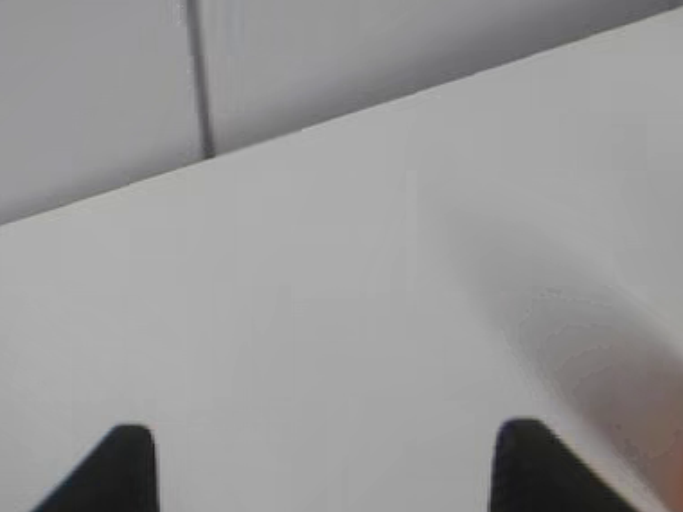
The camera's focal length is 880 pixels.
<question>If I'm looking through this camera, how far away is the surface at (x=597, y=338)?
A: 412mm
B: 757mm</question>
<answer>A</answer>
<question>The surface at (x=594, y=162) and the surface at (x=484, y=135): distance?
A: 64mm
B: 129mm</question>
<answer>A</answer>
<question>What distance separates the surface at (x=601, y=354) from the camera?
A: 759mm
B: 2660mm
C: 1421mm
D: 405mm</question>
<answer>D</answer>
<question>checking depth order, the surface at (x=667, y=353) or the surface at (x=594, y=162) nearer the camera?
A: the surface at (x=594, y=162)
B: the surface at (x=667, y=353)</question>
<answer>B</answer>
